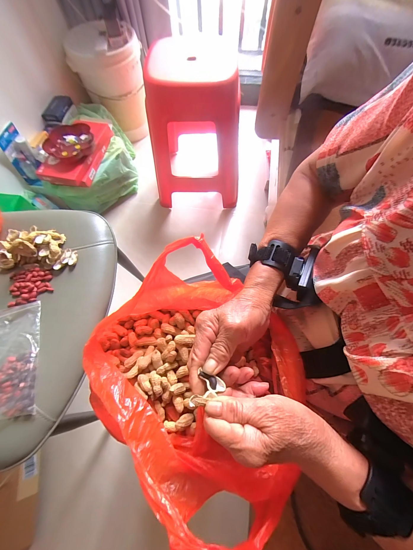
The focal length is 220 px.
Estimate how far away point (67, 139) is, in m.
0.803
